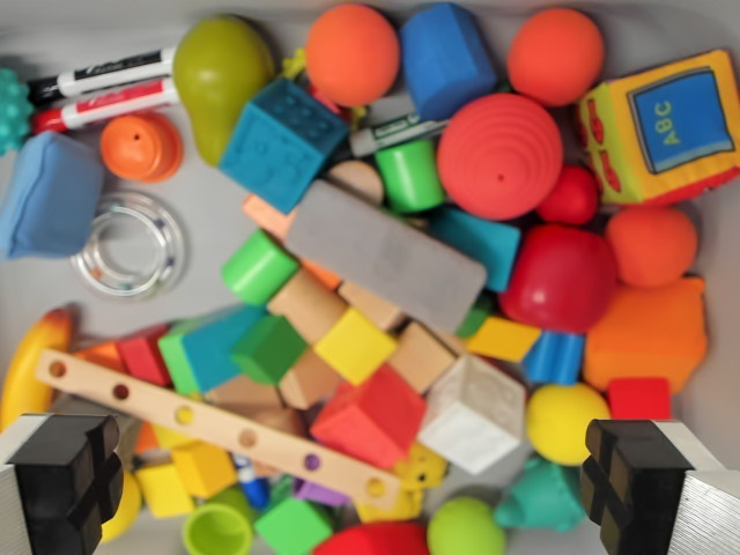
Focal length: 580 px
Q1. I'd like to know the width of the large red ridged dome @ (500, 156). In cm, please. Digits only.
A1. 7.9

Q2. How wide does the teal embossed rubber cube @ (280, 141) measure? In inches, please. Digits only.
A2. 2.2

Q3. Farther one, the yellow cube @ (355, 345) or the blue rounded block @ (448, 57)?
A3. yellow cube

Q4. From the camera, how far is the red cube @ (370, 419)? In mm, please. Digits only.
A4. 413

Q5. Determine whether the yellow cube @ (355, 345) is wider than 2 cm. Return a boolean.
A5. true

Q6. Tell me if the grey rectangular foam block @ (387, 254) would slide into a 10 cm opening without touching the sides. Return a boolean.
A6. true

